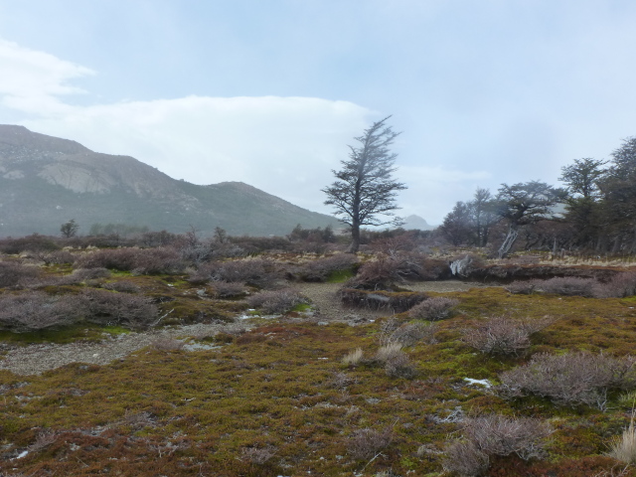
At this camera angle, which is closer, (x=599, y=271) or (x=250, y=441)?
(x=250, y=441)

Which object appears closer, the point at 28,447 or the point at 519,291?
the point at 28,447

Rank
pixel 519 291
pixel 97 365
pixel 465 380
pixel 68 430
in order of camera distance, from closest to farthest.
pixel 68 430, pixel 465 380, pixel 97 365, pixel 519 291

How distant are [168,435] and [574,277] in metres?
17.8

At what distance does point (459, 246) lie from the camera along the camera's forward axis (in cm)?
4344

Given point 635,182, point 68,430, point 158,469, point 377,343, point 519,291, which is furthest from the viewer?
point 635,182

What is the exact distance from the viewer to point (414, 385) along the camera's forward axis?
19.7 feet

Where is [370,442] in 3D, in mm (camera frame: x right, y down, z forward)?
(594, 2324, 4070)

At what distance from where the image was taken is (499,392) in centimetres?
526

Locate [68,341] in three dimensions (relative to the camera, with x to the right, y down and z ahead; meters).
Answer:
(-6.38, 2.63, 9.13)

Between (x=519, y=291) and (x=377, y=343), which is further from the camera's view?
(x=519, y=291)

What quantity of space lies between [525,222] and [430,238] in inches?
920

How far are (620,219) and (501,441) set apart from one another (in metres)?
32.5

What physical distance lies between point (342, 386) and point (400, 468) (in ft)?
7.96

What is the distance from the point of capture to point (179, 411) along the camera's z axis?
522 cm

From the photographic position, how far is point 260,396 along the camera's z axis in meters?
5.81

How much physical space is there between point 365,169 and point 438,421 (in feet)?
88.9

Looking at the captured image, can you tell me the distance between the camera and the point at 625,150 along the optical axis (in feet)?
129

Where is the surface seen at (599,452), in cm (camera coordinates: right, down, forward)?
(295, 224, 374)

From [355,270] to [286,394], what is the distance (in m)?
18.0

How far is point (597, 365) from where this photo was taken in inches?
198

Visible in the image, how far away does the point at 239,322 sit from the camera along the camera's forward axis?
40.4 feet

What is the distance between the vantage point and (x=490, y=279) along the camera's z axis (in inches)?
858
